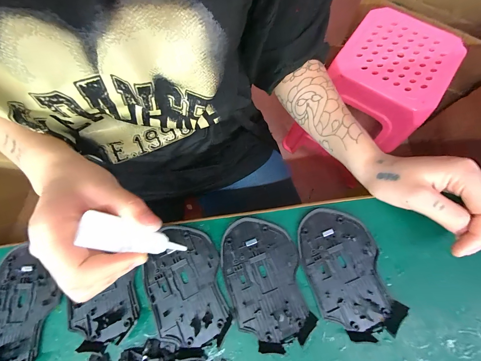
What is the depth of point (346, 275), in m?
0.208
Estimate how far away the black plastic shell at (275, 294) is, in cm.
21.4
